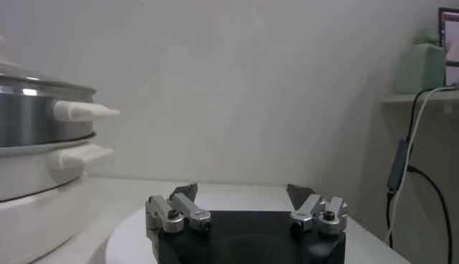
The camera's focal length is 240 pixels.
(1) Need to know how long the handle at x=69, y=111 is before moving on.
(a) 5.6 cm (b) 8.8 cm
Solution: b
